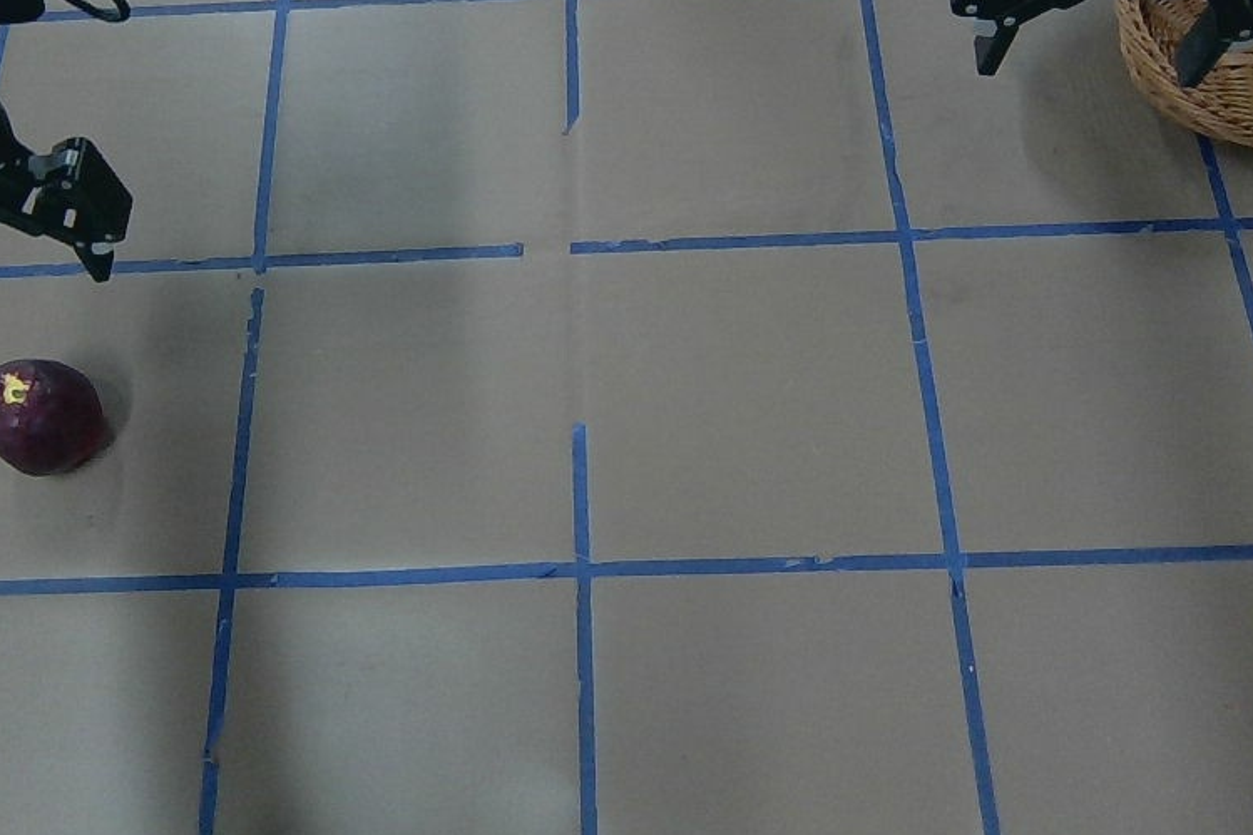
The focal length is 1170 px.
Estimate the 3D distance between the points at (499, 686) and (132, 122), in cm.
53.3
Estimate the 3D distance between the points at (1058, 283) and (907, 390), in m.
0.142
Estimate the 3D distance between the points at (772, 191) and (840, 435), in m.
0.197
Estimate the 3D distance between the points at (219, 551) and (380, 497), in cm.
11.5
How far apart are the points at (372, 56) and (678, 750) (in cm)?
57.7
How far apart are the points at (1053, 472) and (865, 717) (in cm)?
21.1
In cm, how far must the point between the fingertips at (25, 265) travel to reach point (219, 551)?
24.7
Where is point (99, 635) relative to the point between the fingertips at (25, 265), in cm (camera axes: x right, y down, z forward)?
0.2, 24.7, 10.5
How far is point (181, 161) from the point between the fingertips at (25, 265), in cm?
27.6
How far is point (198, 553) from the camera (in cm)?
80.5
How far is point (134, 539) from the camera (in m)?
0.808
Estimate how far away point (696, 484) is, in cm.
80.4
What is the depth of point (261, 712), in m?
0.760
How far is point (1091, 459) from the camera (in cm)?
79.7
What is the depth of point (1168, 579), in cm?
76.6
